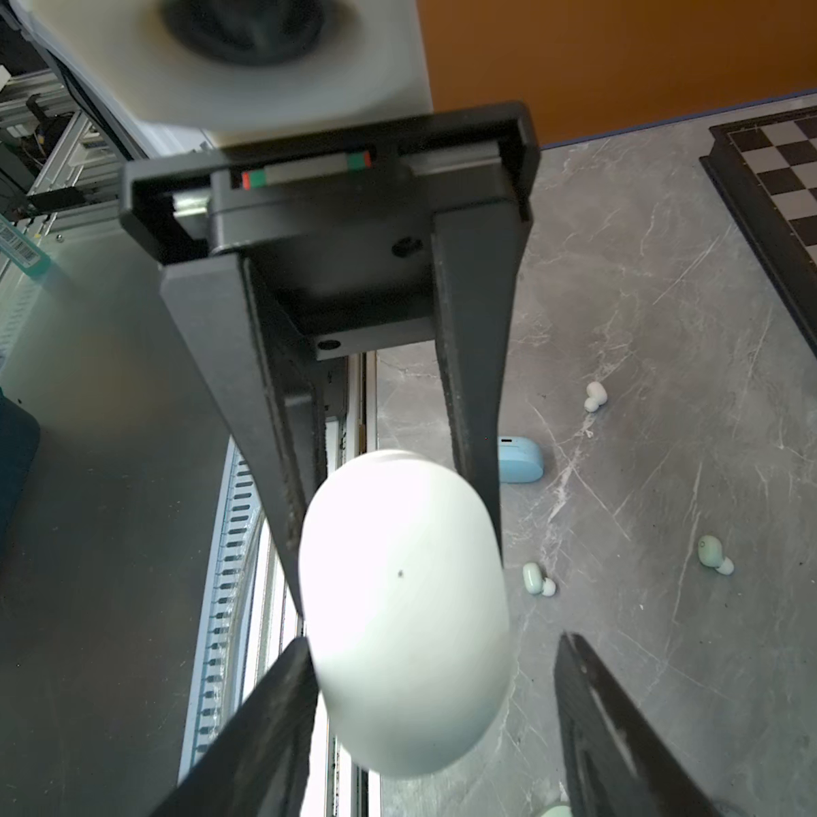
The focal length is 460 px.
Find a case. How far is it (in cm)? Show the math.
Location: (406, 608)
Opposite edges: (304, 628), (507, 595)
Span in the image = √((507 − 304)² + (628 − 595)²) = 206 px
Actual span ≈ 3.7 cm
Depth = focal length × actual span / span in the image = 460 × 3.7 / 206 = 8.3 cm
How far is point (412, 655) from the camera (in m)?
0.08
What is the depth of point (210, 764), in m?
0.06
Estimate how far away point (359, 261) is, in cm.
11.5
